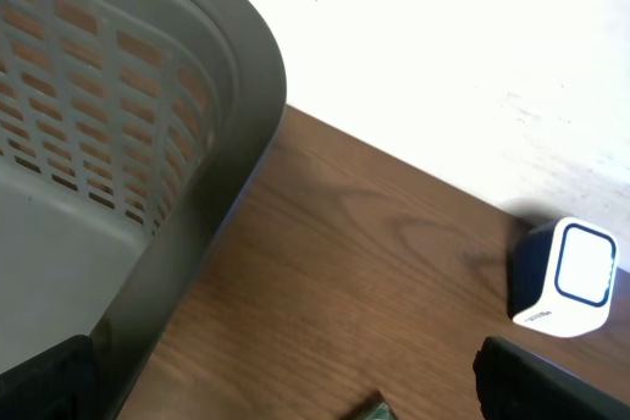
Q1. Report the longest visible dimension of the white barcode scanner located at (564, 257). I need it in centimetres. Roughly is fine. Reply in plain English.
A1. Around 14cm long.

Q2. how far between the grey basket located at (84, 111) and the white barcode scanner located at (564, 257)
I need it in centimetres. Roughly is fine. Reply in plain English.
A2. About 49cm apart.

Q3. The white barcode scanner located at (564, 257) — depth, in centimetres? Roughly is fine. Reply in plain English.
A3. Estimated at 44cm.

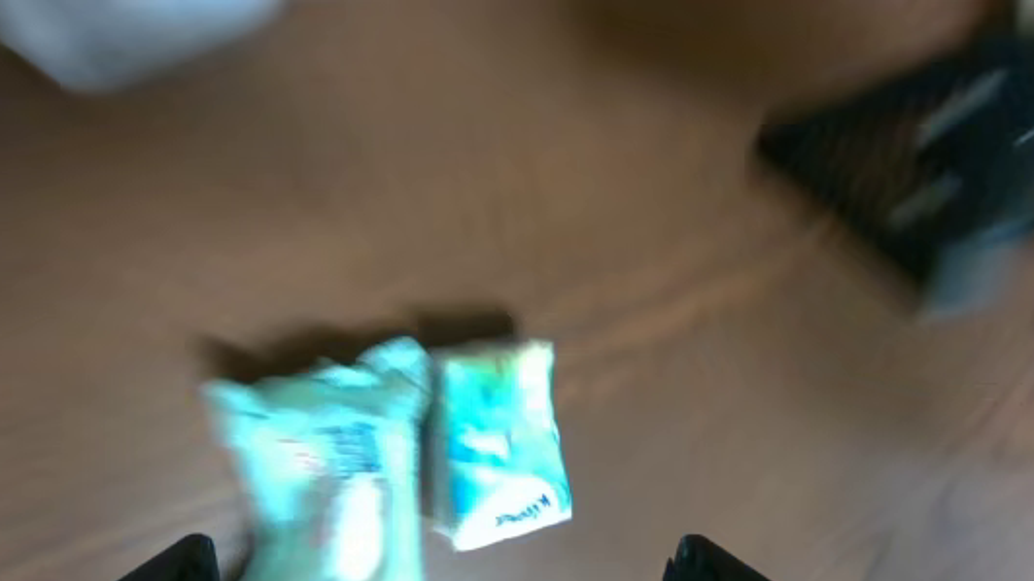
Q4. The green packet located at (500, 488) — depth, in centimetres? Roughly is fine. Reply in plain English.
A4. Estimated at 23cm.

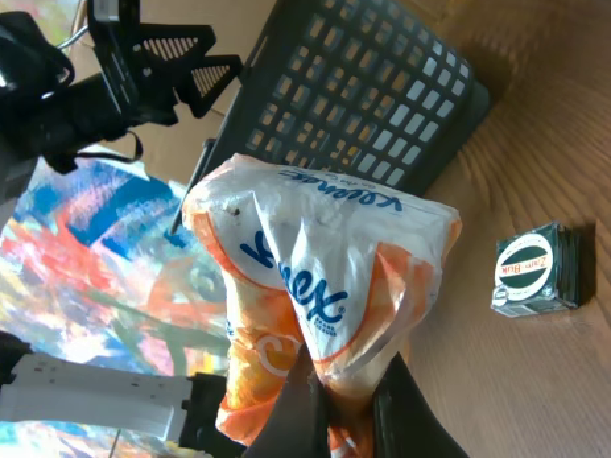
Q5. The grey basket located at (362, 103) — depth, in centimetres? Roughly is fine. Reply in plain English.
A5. Estimated at 50cm.

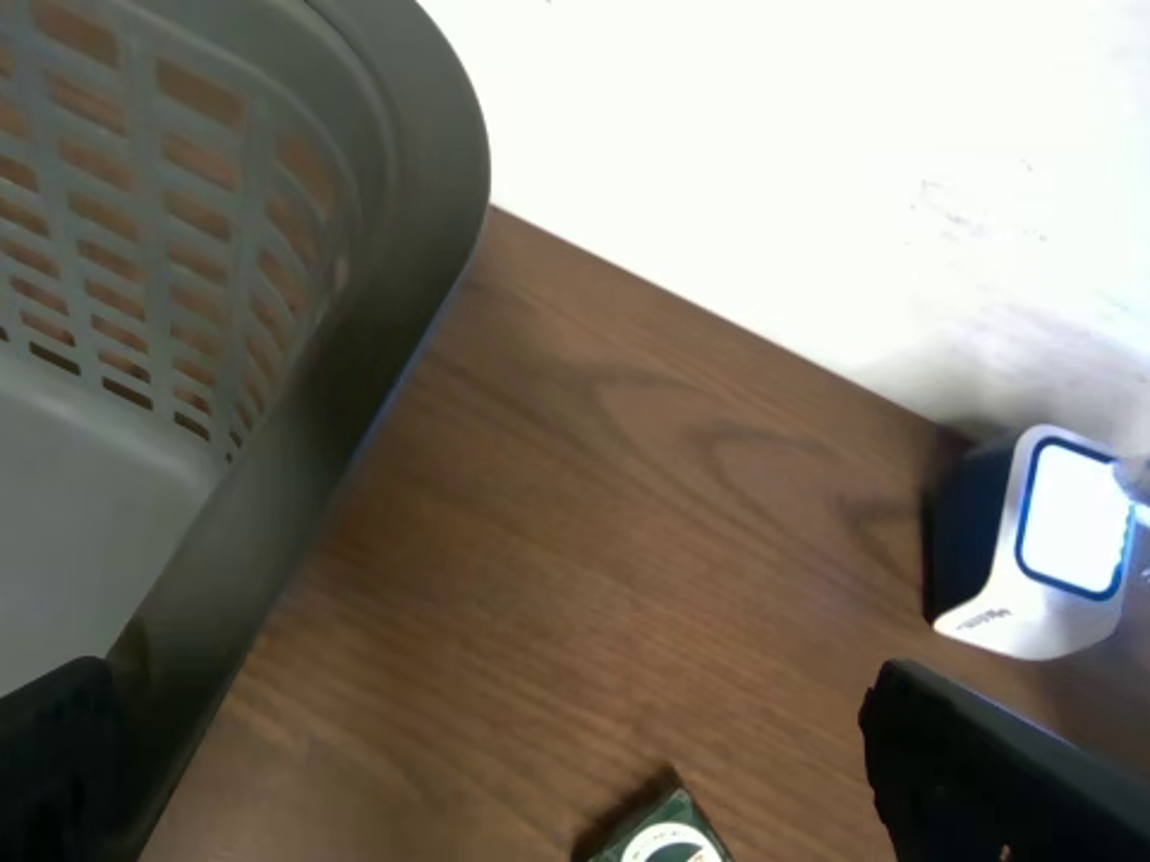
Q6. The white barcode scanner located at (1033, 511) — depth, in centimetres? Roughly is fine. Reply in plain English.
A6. Estimated at 44cm.

